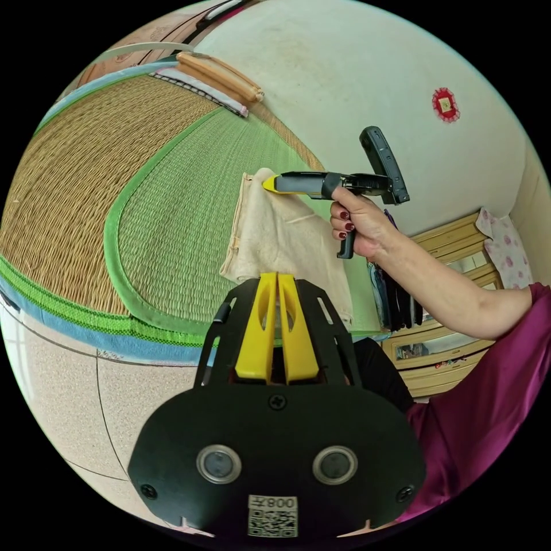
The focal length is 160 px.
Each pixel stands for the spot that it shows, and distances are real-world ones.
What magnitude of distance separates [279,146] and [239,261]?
892 mm

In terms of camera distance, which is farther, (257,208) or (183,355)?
(257,208)

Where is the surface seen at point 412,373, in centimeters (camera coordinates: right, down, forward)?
(244.3, 167.2, 207.3)

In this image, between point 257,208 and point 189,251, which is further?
point 257,208

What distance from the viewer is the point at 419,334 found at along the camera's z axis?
2201 millimetres

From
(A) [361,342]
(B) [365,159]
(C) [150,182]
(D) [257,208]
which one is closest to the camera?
(C) [150,182]

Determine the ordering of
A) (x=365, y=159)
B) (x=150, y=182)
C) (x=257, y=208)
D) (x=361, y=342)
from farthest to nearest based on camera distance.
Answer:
1. (x=365, y=159)
2. (x=361, y=342)
3. (x=257, y=208)
4. (x=150, y=182)

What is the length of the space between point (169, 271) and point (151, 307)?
64 mm

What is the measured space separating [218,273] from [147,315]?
0.148m

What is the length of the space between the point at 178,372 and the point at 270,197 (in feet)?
3.754

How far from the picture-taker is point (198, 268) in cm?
26.0

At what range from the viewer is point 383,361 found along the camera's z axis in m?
0.842

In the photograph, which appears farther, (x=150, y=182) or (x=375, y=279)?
(x=375, y=279)

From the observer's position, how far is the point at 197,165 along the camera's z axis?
1.000ft

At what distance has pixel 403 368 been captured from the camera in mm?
2241

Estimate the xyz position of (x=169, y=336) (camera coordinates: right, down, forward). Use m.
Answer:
(-0.161, 0.080, 0.199)

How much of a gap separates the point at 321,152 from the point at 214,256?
164.9 centimetres

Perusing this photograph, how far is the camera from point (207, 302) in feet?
0.846

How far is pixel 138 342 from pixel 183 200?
265mm

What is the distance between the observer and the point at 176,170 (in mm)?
257

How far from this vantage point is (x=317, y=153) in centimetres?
127.6

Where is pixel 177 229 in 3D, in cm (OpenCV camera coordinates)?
(-17.9, -9.1, 24.2)

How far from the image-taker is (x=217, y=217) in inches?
12.67
